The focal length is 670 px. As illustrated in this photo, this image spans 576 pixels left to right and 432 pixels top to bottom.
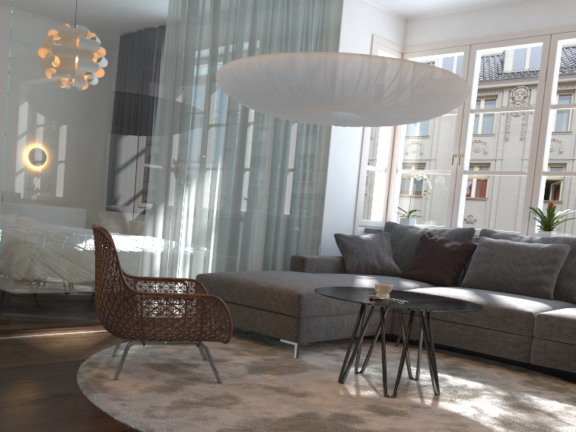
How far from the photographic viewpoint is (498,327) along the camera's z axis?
4.15 metres

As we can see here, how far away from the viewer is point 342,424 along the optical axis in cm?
271

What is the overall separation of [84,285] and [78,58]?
4.52ft

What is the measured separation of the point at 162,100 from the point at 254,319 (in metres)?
1.59

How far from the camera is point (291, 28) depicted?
17.8 feet

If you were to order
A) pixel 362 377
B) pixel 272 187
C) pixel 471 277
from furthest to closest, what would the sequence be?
pixel 272 187
pixel 471 277
pixel 362 377

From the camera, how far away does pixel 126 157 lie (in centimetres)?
435

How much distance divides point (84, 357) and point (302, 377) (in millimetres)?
1165

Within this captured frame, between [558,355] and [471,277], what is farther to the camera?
[471,277]

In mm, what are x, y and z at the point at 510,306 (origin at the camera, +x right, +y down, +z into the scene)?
(1356, 555, 4168)

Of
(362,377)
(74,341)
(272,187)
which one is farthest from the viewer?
(272,187)

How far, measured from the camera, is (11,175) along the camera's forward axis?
3.77 meters

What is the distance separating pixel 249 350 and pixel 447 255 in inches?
74.8

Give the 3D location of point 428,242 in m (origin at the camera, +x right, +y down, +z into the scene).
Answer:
(1.11, 0.21, 5.38)

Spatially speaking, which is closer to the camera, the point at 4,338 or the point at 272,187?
the point at 4,338

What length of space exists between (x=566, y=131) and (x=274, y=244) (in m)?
60.0

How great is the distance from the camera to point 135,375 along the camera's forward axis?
10.4ft

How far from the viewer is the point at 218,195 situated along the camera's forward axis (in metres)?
4.96

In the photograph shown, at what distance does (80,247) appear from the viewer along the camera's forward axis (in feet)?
13.5

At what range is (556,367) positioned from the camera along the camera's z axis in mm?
3912

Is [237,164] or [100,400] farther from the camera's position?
[237,164]

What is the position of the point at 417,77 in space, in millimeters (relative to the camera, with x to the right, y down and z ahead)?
(638, -680, 3457)

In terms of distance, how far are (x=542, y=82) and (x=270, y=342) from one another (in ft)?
10.3
